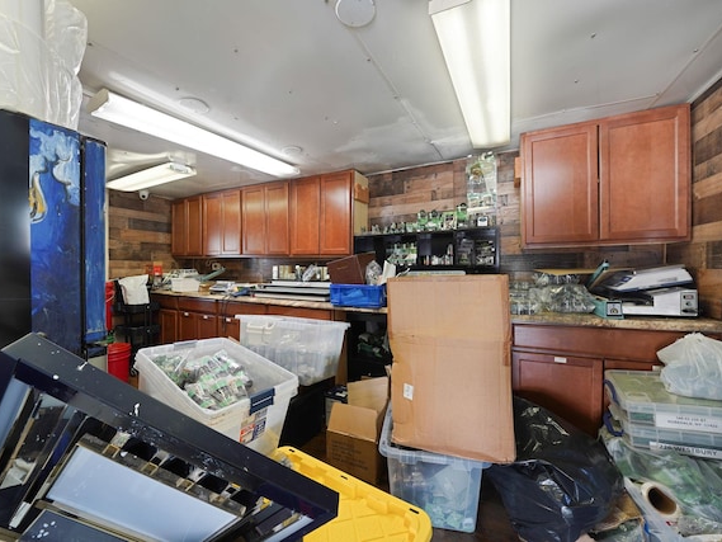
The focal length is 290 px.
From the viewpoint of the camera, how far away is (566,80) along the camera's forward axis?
1.66m

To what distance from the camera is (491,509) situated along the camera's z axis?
148cm

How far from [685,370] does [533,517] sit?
3.14 ft

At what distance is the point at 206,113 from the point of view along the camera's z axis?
2.10 metres

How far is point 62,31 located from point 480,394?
1.97 metres

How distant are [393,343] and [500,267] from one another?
172 centimetres

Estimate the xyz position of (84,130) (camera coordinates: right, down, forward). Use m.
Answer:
(-2.12, -1.09, 2.36)

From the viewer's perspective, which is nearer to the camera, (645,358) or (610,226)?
(645,358)

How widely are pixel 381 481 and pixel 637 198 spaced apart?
241cm

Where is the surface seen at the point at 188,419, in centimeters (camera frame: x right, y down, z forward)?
(-26, 22, 45)

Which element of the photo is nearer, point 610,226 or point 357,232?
point 610,226

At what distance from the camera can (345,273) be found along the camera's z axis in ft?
8.89

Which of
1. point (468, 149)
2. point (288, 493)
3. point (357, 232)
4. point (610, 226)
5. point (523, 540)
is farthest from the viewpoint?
point (357, 232)

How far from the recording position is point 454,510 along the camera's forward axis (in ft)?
4.47

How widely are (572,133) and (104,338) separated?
2844mm

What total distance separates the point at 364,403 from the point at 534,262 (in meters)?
1.90

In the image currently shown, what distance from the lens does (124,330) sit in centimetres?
382

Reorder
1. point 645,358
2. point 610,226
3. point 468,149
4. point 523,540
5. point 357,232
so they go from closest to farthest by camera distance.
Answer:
1. point 523,540
2. point 645,358
3. point 610,226
4. point 468,149
5. point 357,232

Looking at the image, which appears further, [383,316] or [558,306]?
[383,316]

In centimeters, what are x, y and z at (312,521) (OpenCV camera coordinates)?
(-9, 47, 55)

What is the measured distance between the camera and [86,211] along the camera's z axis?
0.91 meters

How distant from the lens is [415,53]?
148 cm

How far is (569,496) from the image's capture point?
43.1 inches
